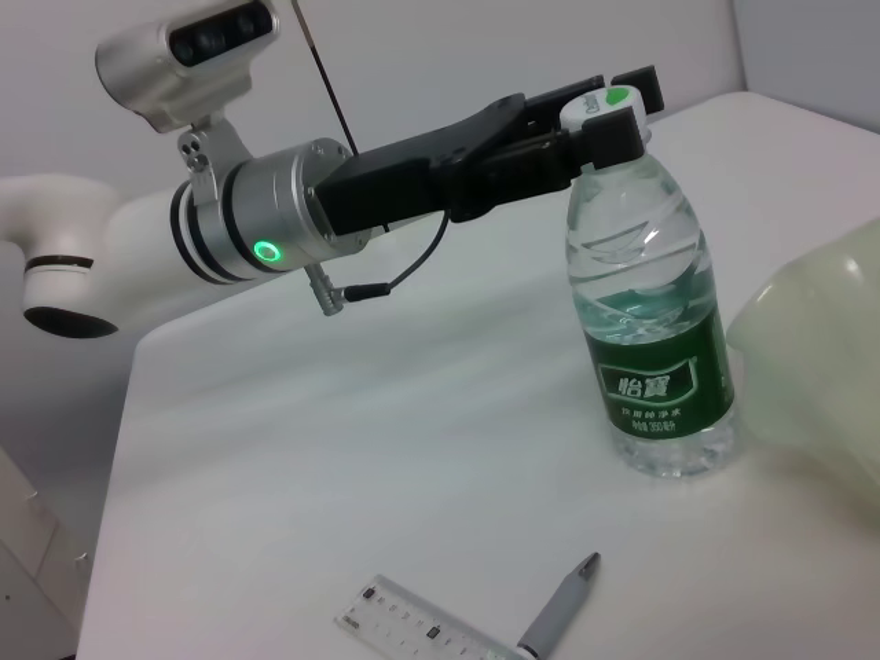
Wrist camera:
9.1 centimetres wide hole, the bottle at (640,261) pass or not yes
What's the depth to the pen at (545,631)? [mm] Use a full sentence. From the lens, the pen at (545,631) is about 334 millimetres away.
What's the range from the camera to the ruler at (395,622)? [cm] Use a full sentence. The camera is separated from the ruler at (395,622) by 37 centimetres.
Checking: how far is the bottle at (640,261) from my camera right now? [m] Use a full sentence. From the lens, the bottle at (640,261) is about 0.34 metres away.
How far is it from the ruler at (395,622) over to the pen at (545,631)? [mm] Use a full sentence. A straight line from the ruler at (395,622) to the pen at (545,631) would be 74 millimetres long.
